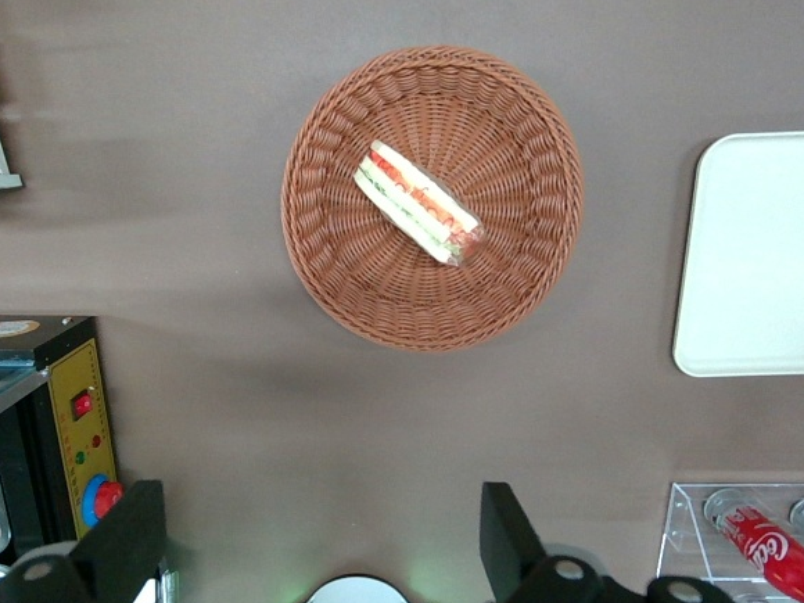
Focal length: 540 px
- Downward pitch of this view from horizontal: 75 degrees
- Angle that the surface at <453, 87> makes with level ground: 62 degrees
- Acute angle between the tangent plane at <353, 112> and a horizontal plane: 59 degrees
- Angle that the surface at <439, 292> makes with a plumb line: 85 degrees
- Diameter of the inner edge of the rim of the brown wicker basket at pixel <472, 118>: 11 inches
